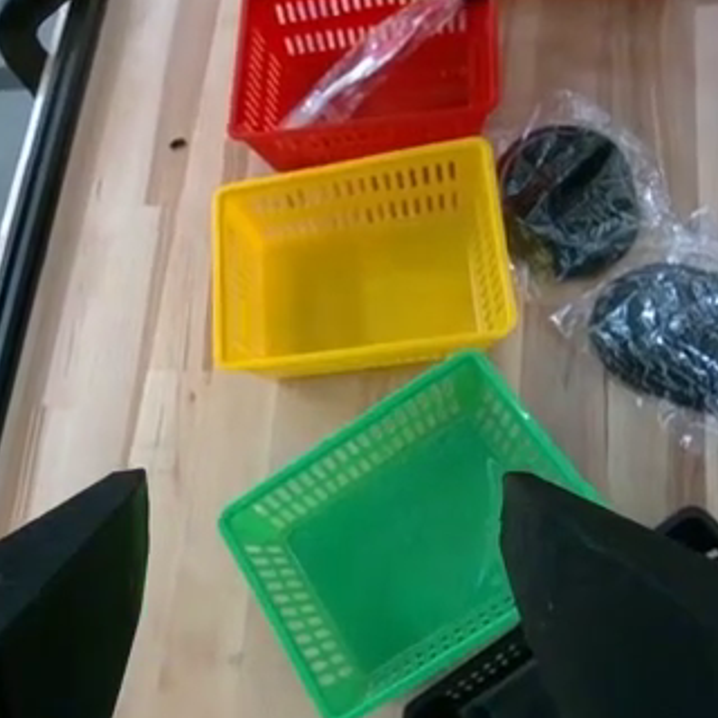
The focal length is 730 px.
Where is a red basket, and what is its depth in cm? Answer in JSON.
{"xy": [308, 16], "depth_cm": 46.3}
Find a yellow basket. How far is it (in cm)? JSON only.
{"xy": [362, 283], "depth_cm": 43.1}
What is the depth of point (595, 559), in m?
0.081
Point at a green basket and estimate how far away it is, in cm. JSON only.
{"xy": [362, 532], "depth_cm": 38.8}
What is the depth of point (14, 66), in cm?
57.2
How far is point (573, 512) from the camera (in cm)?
9.0
